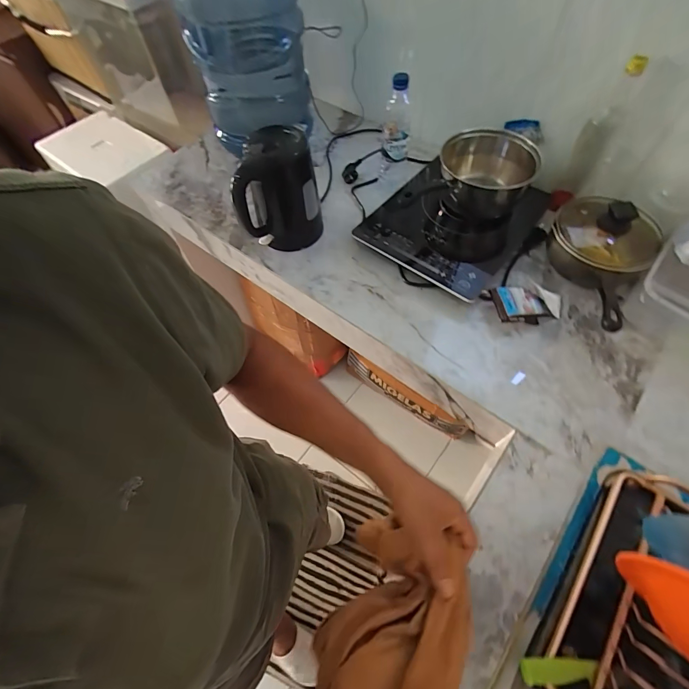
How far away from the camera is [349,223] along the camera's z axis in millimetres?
802

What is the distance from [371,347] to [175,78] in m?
1.12

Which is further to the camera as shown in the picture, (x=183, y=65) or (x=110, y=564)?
(x=183, y=65)

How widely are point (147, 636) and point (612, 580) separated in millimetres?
525

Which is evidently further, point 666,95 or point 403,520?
point 666,95

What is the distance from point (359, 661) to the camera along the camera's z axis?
0.33 m

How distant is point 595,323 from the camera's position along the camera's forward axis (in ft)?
2.23

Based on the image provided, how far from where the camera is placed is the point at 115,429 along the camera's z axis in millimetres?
201

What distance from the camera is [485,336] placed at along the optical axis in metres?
0.67

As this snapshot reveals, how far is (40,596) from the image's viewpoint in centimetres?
17.0

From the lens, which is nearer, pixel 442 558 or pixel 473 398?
pixel 442 558

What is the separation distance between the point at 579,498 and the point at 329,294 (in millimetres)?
531

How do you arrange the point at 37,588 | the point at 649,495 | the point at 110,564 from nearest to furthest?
the point at 37,588, the point at 110,564, the point at 649,495

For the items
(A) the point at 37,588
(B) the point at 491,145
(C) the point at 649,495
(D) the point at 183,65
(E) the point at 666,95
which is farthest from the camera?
(D) the point at 183,65

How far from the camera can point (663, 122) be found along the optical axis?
65.5 centimetres

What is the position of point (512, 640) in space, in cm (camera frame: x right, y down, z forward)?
(21.2, 37.3, 46.1)

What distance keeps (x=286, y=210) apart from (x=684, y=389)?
76.5 cm

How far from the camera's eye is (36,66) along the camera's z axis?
1.11 meters

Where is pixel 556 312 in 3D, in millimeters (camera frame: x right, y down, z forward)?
(404, -60, 696)

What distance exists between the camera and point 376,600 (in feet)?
1.24

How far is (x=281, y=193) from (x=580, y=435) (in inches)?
25.83

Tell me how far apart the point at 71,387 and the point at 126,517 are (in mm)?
79

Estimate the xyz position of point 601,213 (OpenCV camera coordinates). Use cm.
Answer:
(49.0, -25.0, 69.6)
